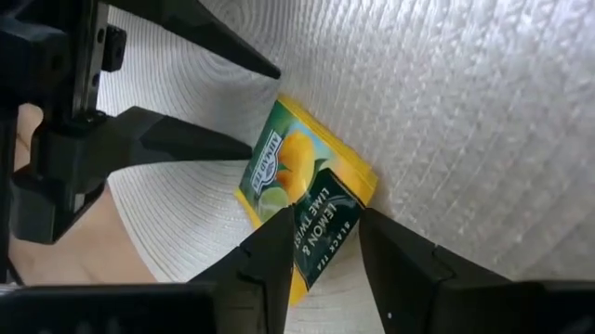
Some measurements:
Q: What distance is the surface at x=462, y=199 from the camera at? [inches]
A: It's roughly 4.2in from the lens.
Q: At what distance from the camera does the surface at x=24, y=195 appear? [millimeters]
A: It's about 121mm away.
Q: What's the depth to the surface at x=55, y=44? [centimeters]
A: Its depth is about 9.9cm.
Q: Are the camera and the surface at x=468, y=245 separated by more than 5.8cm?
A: Yes.
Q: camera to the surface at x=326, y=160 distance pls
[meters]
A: Close to 0.131m.
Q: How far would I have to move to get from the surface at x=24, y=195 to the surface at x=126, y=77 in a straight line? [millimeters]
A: 159mm or so.
